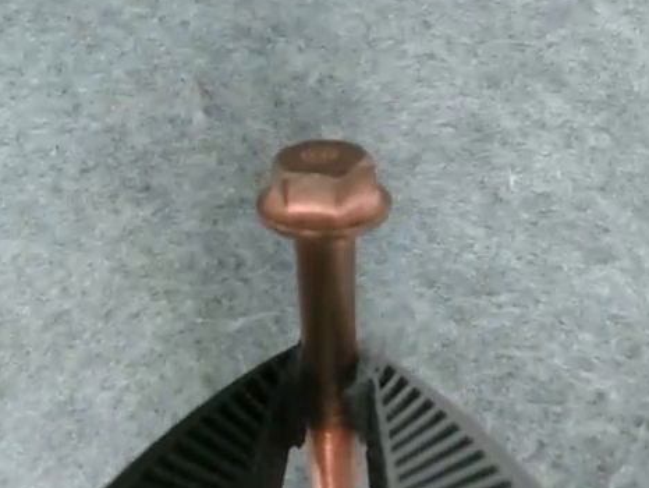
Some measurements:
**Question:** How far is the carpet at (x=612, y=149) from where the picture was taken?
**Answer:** Approximately 25.4 cm.

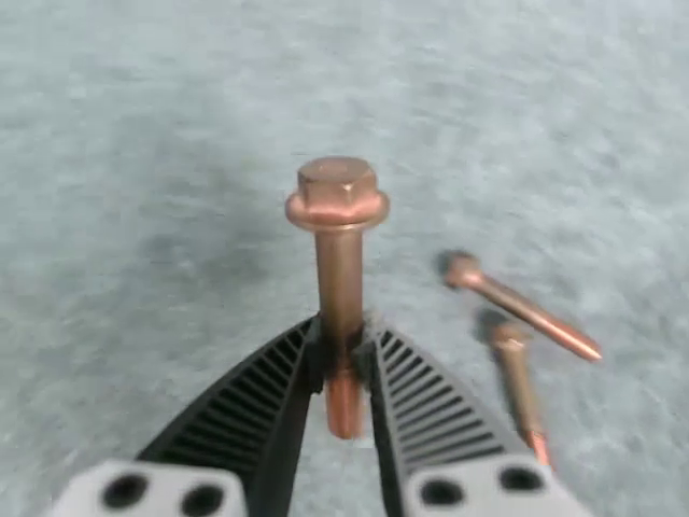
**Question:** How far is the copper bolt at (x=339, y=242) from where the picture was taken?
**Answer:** Approximately 11.0 cm.

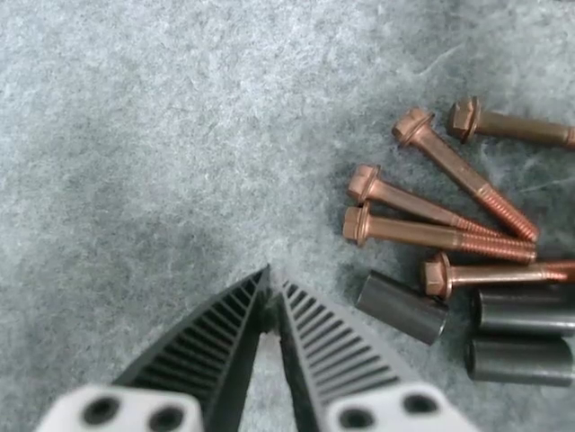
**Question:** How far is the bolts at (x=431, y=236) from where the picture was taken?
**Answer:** Approximately 16.9 cm.

